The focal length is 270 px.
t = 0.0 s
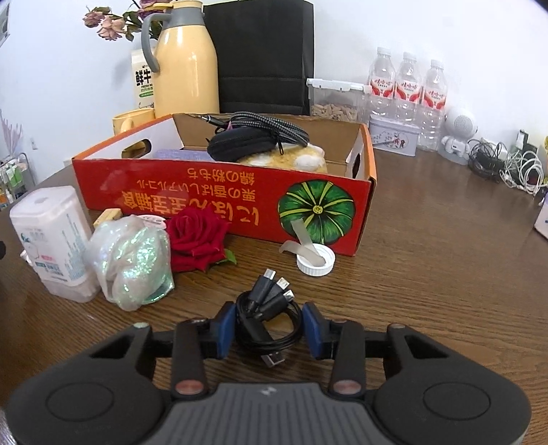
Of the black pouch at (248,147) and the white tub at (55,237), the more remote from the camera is the black pouch.
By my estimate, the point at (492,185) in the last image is 421 millimetres from the camera.
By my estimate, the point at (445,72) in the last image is 468 millimetres from the camera.
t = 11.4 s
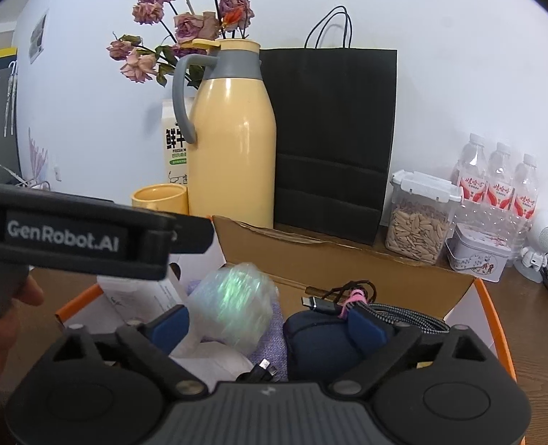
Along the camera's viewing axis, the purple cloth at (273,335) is 235 millimetres out.
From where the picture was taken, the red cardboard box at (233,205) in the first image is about 223 millimetres away.
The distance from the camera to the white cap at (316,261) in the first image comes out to 202 millimetres.
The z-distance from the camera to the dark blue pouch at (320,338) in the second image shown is 157 millimetres.
